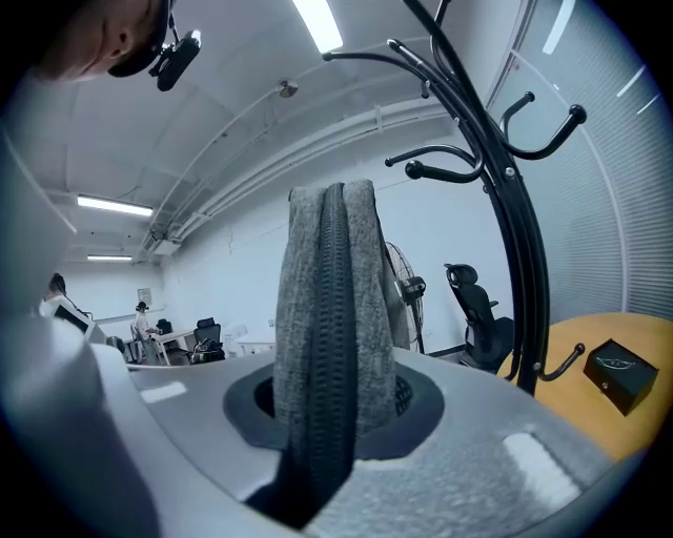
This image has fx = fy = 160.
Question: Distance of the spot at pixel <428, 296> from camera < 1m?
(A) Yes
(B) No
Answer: B

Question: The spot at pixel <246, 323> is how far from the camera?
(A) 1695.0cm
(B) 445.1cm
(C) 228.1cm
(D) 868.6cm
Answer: C

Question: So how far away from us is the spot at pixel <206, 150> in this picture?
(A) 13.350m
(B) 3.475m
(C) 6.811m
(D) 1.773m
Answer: D

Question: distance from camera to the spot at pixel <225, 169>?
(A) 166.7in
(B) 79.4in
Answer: B

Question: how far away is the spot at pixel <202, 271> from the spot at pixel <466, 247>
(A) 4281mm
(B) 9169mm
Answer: A

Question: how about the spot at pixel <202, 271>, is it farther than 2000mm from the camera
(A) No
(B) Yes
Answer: B

